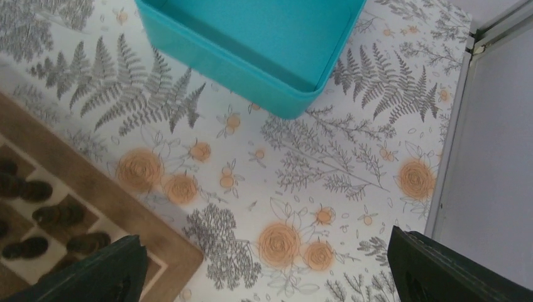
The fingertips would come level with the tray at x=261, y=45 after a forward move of 24.8 cm.
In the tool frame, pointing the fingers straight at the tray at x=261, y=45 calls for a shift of 1.5 cm left and 5.1 cm up.
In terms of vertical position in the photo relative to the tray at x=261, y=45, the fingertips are further down.
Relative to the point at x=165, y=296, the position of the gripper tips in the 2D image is higher.
